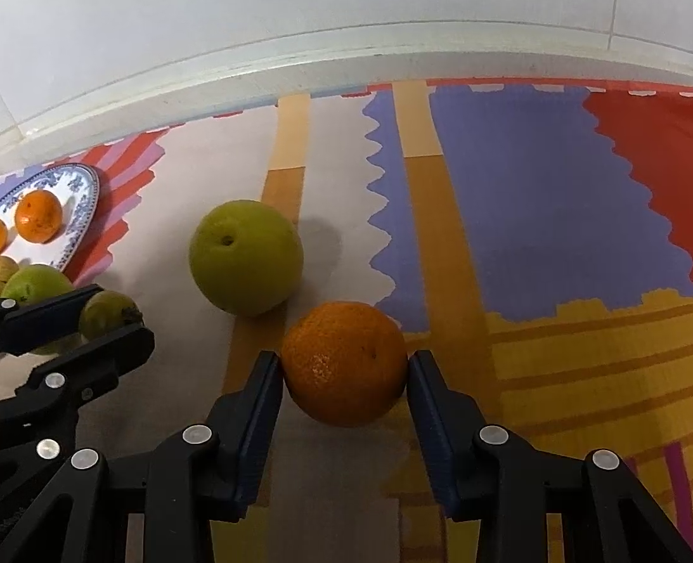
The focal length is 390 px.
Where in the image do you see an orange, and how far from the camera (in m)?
(345, 362), 0.110 m

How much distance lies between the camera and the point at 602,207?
18.7cm

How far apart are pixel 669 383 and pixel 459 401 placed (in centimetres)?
11.7

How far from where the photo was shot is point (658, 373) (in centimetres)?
12.7

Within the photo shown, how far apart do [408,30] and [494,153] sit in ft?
0.38

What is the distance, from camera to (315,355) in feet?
0.37

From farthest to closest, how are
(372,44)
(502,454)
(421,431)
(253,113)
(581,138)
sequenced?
(253,113), (372,44), (581,138), (421,431), (502,454)

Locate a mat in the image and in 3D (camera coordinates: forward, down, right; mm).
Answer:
(529, 213), at (192, -35, 99)

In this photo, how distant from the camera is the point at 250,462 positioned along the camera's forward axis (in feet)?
0.26

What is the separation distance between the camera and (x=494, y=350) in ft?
0.49

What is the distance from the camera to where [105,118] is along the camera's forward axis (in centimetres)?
28.1

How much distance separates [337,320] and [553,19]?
11.22 inches

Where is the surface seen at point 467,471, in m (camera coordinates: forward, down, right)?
(0.074, 0.041, 0.026)

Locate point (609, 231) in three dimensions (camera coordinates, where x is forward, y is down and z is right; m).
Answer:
(0.176, -0.025, 0.143)

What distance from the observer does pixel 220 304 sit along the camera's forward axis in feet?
0.52

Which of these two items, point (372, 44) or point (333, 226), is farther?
point (372, 44)

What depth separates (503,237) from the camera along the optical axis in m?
0.18

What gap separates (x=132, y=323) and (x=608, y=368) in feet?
0.64

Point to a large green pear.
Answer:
(245,256)

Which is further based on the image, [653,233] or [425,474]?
[653,233]
